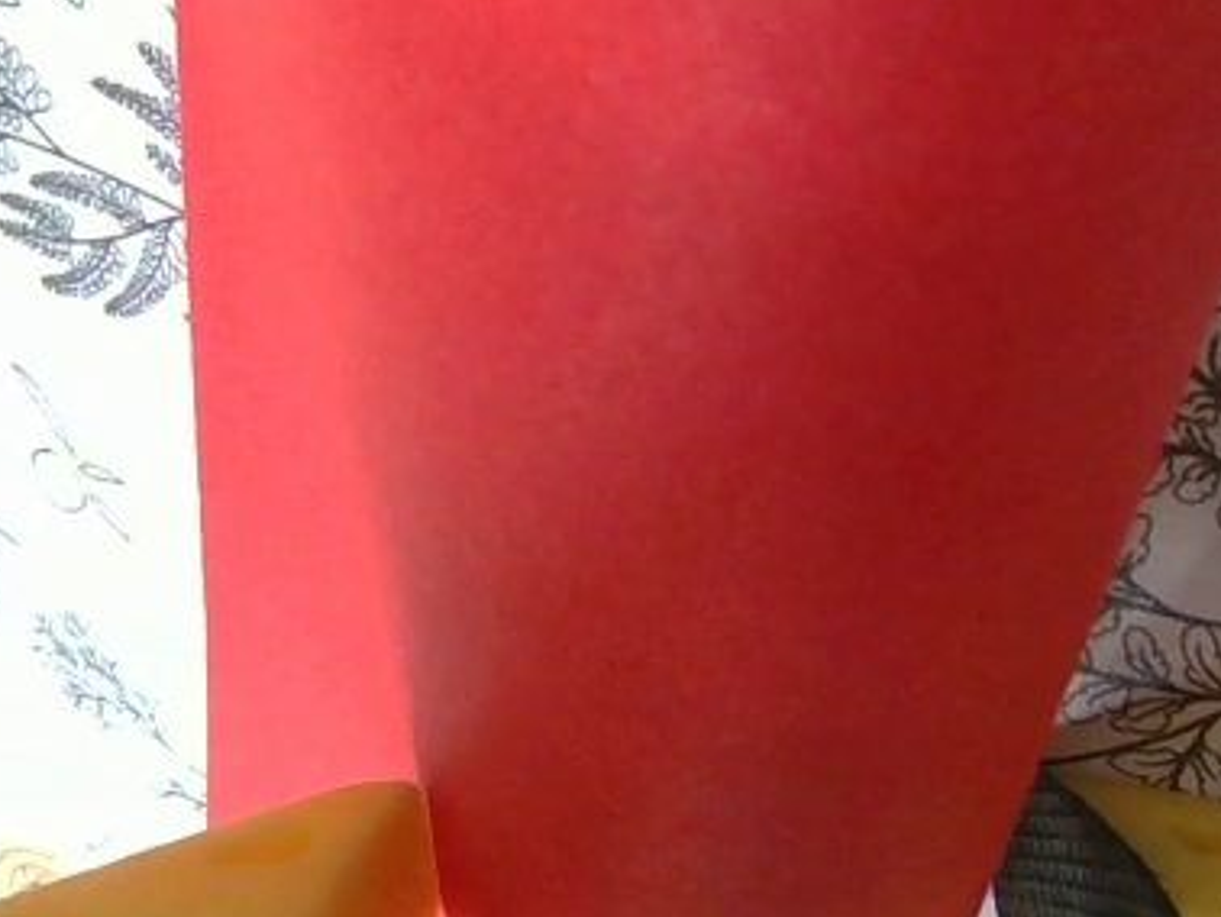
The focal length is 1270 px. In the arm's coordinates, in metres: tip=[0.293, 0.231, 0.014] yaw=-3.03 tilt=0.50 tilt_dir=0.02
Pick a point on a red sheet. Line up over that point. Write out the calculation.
Red sheet: at (747, 4)
Going straight down, the gripper lands at: (749, 831)
Gap right in the image ≈ 0.004 m
Gap up in the image ≈ 0.060 m
Image right, in the arm's axes = (cos(yaw), sin(yaw)) = (cos(-3.03), sin(-3.03)) = (-0.994, -0.111)
Image up, in the arm's axes = (-sin(yaw), cos(yaw)) = (0.111, -0.994)
Move = gap right × image right + gap up × image up = 0.004 × (-0.994, -0.111) + 0.060 × (0.111, -0.994) = (0.003, -0.060) m
Goal = tip + move = (0.293, 0.231) + (0.003, -0.060) = (0.296, 0.171) m
Distance to move = √(0.003² + (-0.060)²) = 0.060 m
Lined up before the move (within 0.02 m)? 0.060 ≥ 0.02, so no
